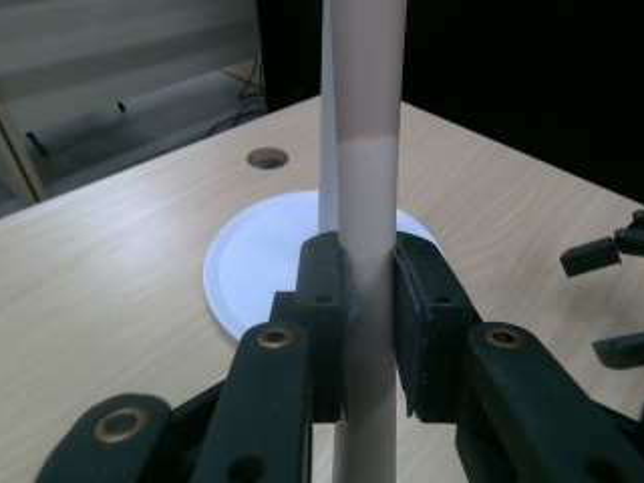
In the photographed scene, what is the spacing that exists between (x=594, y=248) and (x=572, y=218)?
0.142 m

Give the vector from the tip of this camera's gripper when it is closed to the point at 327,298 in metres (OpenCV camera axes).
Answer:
(-0.009, 0.003, -0.035)

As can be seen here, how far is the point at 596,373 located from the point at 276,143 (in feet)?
1.317

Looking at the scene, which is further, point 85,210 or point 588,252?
point 85,210

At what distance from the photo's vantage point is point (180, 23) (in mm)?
1655

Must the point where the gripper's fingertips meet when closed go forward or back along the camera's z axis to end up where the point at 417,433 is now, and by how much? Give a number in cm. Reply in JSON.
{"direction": "forward", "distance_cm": 17.2}

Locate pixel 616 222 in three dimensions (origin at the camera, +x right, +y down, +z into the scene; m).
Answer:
(0.310, -0.020, 0.454)

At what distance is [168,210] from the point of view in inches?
17.05

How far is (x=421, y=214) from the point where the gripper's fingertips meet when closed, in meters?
0.348

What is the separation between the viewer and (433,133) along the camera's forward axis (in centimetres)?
57.0

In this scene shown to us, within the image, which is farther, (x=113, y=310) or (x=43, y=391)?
(x=113, y=310)

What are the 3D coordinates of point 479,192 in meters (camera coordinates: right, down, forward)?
(0.175, -0.054, 0.481)

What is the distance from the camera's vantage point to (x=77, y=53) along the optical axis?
1395 mm

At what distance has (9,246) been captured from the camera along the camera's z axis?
385mm

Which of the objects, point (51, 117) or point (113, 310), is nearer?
point (113, 310)

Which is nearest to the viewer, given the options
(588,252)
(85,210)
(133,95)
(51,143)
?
(588,252)

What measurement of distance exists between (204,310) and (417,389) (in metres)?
0.291

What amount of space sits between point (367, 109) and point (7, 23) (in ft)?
5.030

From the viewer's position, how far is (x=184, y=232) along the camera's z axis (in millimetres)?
412

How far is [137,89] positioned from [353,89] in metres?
1.773

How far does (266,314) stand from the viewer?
1.103 ft

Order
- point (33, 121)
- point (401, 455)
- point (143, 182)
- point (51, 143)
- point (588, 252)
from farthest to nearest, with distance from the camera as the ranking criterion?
1. point (51, 143)
2. point (33, 121)
3. point (143, 182)
4. point (588, 252)
5. point (401, 455)

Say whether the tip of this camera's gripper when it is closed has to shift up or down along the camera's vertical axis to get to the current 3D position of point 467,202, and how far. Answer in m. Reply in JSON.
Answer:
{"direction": "up", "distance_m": 0.049}

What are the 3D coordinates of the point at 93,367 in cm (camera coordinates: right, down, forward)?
(-16.1, 8.9, 30.8)

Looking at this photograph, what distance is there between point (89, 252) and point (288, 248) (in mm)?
176

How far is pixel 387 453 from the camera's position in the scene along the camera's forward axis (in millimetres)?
108

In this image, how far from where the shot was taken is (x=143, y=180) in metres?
0.468
